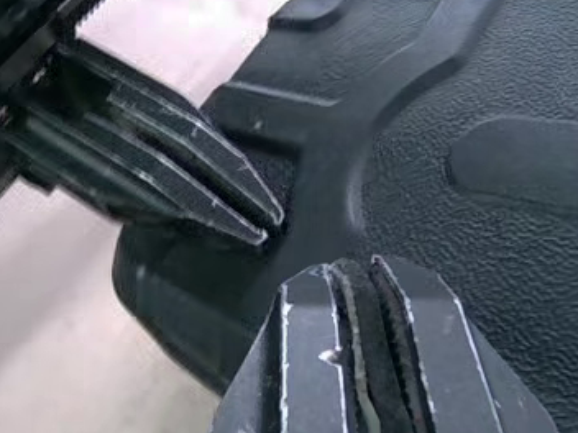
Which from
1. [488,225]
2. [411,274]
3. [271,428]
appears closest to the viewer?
[271,428]

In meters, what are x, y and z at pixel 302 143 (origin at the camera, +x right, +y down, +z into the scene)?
(0.004, -0.019, 0.165)

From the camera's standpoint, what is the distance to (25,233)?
306 millimetres

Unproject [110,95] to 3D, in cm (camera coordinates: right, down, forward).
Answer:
(-4.4, -3.0, 16.1)

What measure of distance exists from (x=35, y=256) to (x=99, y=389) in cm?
9.0

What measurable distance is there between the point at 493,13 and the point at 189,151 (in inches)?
3.31

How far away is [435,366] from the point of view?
2.65 inches

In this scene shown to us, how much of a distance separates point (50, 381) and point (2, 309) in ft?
0.19

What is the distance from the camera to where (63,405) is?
0.757 ft

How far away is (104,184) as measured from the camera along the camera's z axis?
0.16m

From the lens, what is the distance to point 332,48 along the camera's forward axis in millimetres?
187

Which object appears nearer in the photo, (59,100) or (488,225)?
(488,225)

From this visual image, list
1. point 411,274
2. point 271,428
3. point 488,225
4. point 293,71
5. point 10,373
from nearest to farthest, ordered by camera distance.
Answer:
1. point 271,428
2. point 411,274
3. point 488,225
4. point 293,71
5. point 10,373

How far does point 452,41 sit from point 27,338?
0.20 metres

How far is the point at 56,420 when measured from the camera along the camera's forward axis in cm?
22.8

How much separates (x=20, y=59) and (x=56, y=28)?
0.047 feet

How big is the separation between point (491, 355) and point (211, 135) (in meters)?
0.10

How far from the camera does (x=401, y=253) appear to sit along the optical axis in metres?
0.13

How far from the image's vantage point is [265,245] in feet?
0.50

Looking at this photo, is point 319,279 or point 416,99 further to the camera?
point 416,99

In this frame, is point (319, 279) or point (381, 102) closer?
point (319, 279)

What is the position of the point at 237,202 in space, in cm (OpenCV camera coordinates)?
(-1.2, -0.3, 15.4)

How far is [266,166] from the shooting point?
6.67 inches
